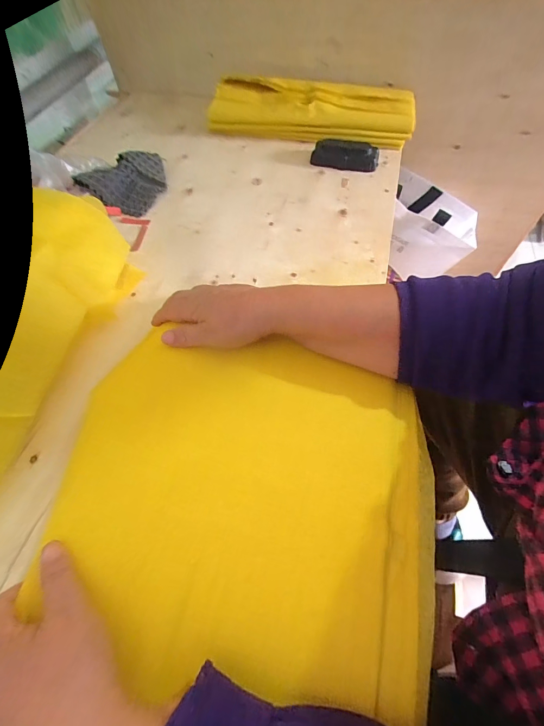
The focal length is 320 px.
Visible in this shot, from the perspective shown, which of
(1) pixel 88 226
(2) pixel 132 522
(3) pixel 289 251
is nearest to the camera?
(2) pixel 132 522

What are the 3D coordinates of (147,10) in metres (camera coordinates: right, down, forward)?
(-0.242, -0.689, 0.626)

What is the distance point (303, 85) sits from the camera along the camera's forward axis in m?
0.613

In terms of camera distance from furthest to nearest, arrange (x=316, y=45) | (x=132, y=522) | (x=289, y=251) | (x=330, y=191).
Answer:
(x=316, y=45)
(x=330, y=191)
(x=289, y=251)
(x=132, y=522)

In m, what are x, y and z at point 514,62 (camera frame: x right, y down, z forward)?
(0.434, -0.537, 0.573)

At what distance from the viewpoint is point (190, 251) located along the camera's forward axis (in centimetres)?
45.2

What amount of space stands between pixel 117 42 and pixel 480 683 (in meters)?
1.112

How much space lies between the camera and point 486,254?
0.881 metres

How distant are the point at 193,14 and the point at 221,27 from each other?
55 mm

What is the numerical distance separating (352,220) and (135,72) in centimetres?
65.6

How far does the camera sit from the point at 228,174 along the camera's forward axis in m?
0.550

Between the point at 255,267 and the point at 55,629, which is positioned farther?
the point at 255,267

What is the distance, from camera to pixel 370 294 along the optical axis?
0.921 ft

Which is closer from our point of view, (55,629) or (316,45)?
(55,629)

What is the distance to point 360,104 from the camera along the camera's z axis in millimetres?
576

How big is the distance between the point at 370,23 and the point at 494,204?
0.442 m

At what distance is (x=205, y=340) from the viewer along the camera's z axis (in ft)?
1.010

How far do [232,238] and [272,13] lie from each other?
0.507 metres

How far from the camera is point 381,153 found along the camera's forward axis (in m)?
0.558

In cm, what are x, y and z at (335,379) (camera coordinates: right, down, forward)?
(5.9, 1.5, 29.5)

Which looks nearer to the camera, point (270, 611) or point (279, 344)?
point (270, 611)

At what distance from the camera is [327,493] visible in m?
0.243

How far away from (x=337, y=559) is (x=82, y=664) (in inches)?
6.28
